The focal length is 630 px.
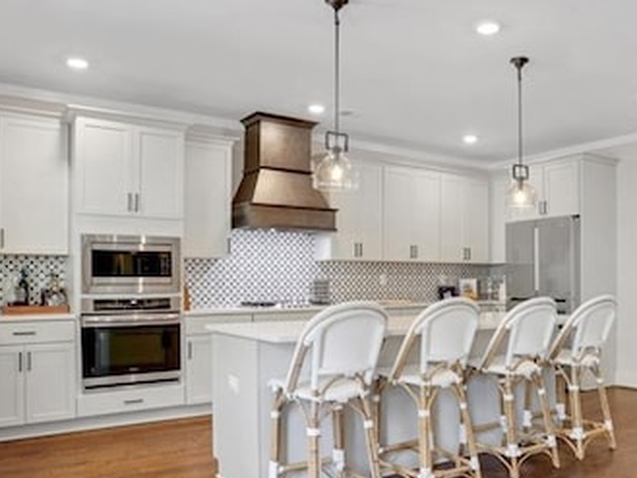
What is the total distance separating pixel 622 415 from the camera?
474cm

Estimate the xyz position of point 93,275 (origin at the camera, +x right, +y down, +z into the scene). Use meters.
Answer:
(-1.65, 0.29, 4.96)

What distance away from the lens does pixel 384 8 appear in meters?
3.50

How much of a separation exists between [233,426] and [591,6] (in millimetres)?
2934

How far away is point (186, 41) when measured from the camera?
410 cm

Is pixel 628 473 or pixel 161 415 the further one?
pixel 161 415

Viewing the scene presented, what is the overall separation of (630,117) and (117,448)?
16.3 ft

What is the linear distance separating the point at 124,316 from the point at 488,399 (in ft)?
9.21

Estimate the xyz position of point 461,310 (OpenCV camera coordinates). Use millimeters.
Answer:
(718, 360, 3083)

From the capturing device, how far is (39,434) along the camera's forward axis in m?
4.73

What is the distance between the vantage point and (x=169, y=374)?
5.10 m

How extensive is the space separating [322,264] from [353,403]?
11.7 feet

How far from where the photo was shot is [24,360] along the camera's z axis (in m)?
4.64

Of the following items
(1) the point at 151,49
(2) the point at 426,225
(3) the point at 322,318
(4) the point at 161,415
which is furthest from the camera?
(2) the point at 426,225

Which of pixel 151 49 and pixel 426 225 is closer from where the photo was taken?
pixel 151 49

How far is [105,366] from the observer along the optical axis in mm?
4878

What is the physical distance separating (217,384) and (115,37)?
7.11ft

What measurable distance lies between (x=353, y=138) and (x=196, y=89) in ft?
6.31

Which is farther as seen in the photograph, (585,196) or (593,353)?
(585,196)

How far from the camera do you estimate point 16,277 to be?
520 centimetres

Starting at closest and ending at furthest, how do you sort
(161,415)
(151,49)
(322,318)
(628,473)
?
(322,318), (628,473), (151,49), (161,415)

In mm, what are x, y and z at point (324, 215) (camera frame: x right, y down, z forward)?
(71, -198, 5772)

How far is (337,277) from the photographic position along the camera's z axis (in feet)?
21.7
